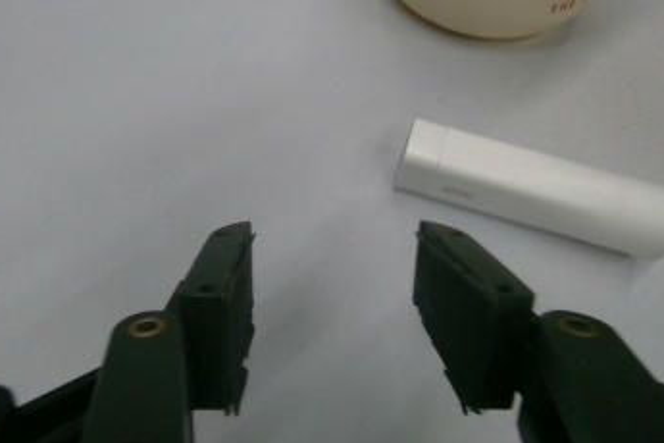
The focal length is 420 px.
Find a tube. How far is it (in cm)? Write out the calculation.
Position in the image: (541, 185)
Endpoints: (535, 228), (554, 159)
Span in pixels = √((554 − 535)² + (228 − 159)²) = 72 px
Physical span ≈ 2.4 cm
Depth = focal length × physical span / span in pixels = 420 × 2.4 / 72 = 14.0 cm
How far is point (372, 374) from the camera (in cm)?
12.8
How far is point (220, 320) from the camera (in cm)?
7.1
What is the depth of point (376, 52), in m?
0.188
